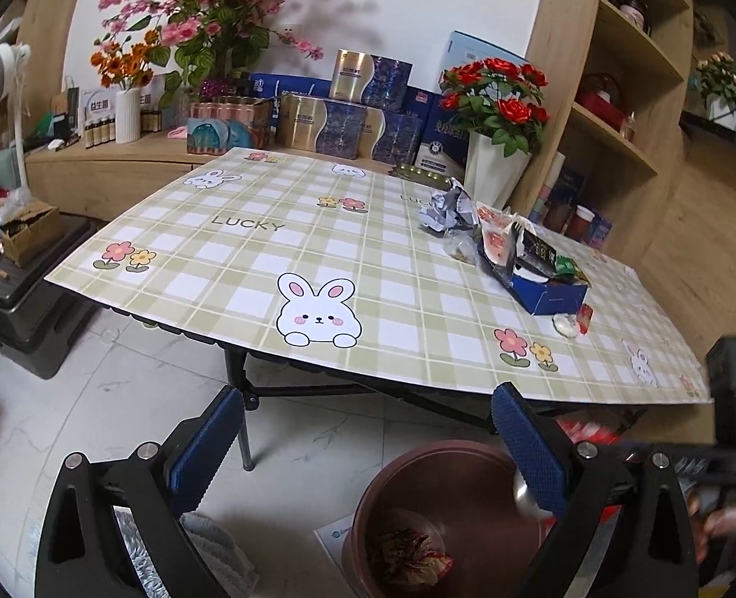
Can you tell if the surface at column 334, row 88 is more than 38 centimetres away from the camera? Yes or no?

Yes

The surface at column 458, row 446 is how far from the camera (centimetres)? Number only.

35.7

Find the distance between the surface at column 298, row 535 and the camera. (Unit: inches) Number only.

18.5

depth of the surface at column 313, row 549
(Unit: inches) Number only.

17.8

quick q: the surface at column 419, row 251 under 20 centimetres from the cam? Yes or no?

No

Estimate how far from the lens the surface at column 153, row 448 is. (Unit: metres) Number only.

0.061

